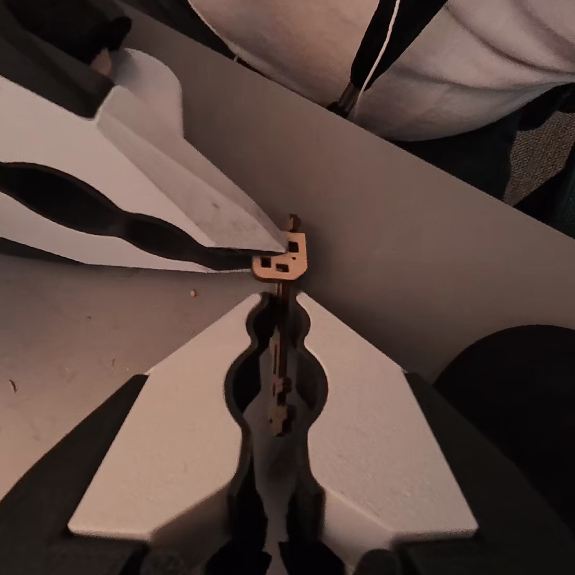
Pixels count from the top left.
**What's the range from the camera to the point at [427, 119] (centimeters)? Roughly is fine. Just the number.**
29

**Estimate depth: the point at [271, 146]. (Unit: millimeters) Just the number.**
175

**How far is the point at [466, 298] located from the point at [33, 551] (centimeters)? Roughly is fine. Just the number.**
15

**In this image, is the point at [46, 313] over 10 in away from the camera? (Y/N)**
N

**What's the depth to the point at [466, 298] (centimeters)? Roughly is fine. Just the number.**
16

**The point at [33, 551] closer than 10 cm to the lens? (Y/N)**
Y

